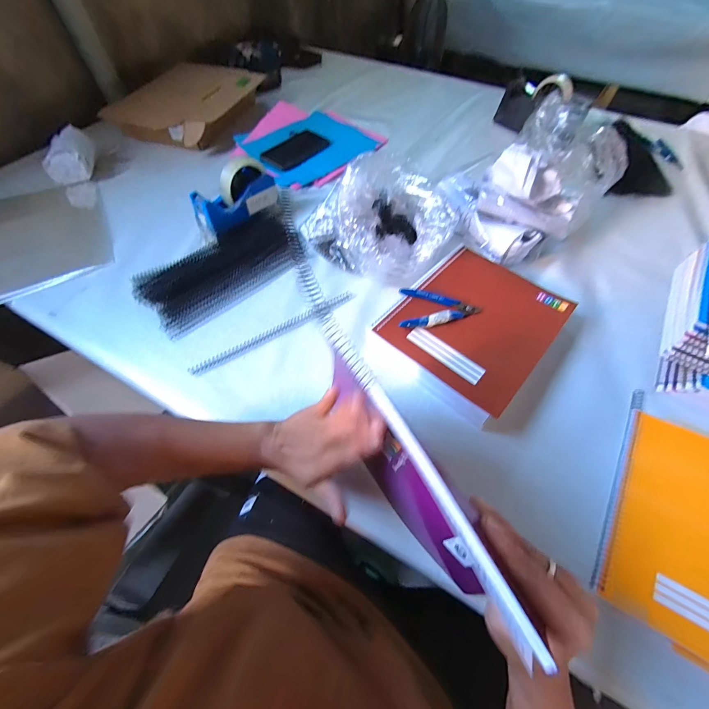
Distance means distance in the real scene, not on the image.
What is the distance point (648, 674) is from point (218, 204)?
0.837 meters

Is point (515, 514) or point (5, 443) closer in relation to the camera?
point (5, 443)

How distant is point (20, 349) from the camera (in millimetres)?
1067

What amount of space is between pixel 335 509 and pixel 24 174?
1007 mm

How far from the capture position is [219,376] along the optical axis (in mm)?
473

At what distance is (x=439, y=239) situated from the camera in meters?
0.513

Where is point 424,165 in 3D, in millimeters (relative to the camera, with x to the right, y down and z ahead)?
(170, -462, 789)

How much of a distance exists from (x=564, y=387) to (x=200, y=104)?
99.6cm

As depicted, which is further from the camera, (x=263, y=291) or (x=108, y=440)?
(x=263, y=291)

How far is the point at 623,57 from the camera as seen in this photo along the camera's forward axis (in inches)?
64.20

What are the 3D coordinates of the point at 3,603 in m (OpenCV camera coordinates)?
(-0.161, 0.114, 0.149)

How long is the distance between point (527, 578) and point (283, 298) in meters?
0.470

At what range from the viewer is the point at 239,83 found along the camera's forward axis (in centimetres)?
84.3

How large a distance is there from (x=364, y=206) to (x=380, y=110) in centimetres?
59.2

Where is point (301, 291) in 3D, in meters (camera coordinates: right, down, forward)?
(-0.090, -0.108, 0.549)

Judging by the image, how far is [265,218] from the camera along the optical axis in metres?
0.629

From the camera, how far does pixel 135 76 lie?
958 mm

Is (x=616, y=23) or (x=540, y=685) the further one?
(x=616, y=23)

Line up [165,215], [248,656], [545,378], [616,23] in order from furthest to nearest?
[616,23]
[165,215]
[545,378]
[248,656]

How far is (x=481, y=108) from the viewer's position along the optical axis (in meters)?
0.902

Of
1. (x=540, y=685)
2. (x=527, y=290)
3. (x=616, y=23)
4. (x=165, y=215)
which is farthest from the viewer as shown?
(x=616, y=23)

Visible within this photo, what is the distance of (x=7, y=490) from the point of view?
0.650 feet

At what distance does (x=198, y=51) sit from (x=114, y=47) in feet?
0.721
